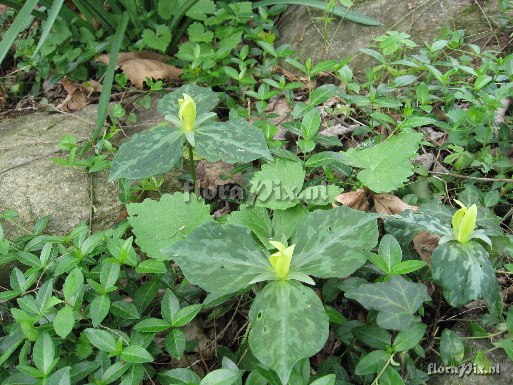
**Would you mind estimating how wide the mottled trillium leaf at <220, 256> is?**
56 millimeters

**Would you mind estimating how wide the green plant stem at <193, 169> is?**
5 millimeters

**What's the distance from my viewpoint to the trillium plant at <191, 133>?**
403 millimeters

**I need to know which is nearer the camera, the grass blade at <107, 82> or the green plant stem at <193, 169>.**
the green plant stem

